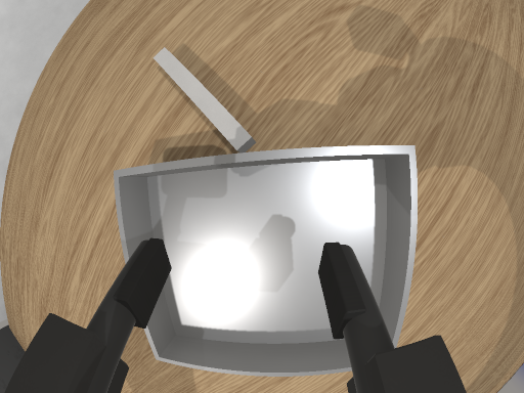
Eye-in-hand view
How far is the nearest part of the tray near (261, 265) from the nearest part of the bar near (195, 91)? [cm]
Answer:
0.5
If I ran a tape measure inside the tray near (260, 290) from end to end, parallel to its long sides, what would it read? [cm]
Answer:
19.7
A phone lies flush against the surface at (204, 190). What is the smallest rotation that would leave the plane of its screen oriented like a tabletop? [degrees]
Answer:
0
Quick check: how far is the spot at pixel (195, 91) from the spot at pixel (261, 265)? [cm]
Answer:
14.3
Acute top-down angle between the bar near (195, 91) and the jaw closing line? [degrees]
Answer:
48
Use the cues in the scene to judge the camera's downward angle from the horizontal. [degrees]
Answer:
82
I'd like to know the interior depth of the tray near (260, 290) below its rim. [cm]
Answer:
3.8
